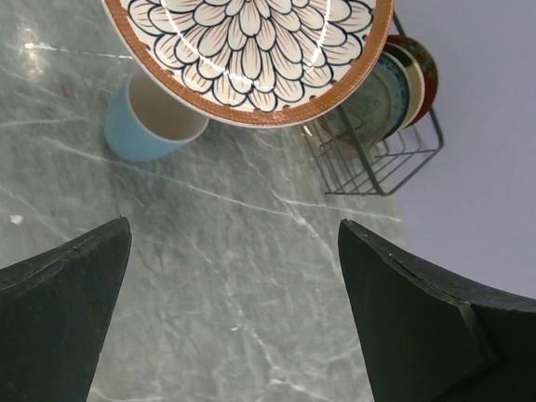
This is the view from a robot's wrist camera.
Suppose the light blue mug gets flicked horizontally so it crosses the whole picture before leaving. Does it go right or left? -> Right.
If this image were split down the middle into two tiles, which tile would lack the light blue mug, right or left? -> Right.
